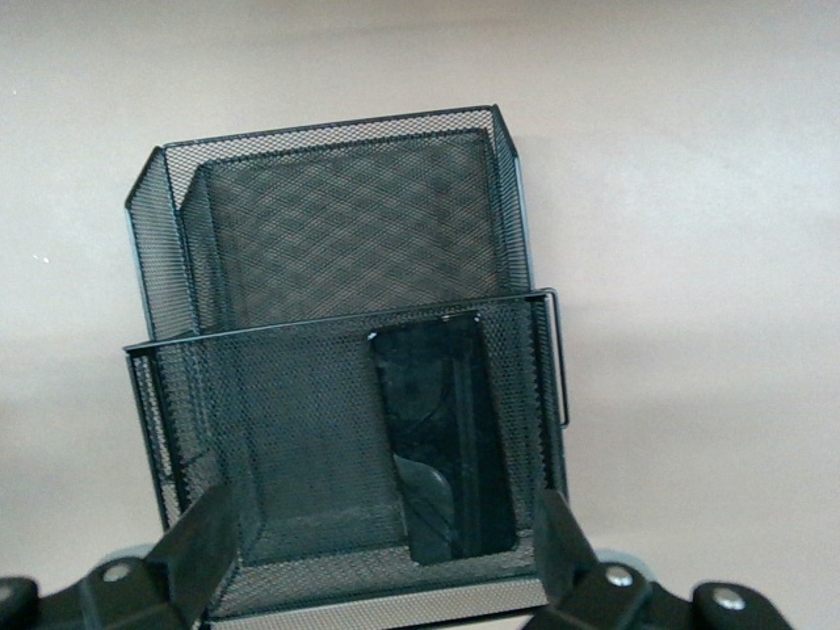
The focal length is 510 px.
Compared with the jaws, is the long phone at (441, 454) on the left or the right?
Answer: Right, as far as I can tell.
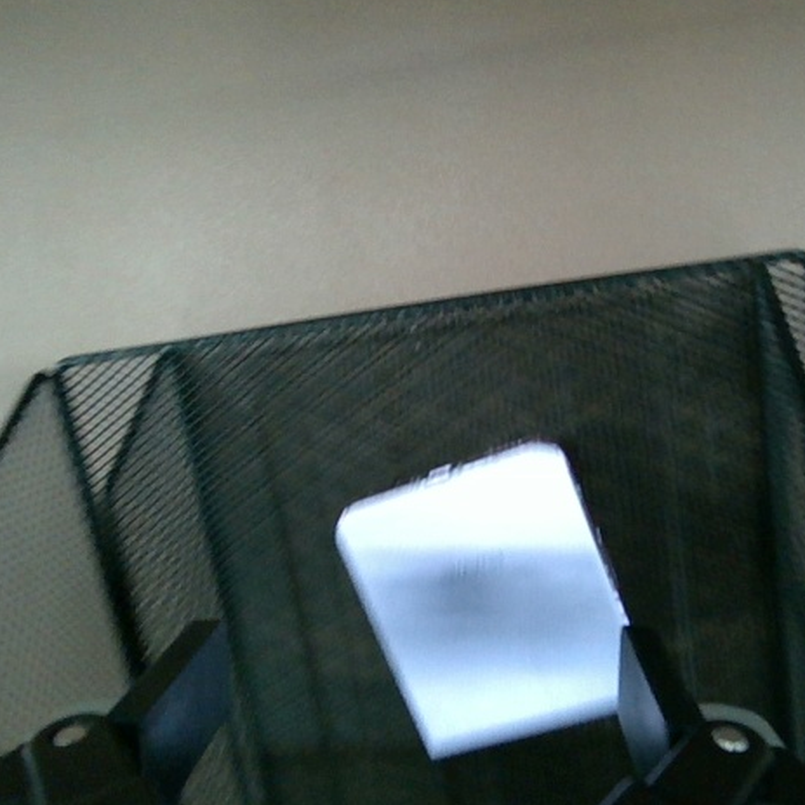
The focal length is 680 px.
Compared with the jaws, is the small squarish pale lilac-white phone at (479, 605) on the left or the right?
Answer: Right, as far as I can tell.
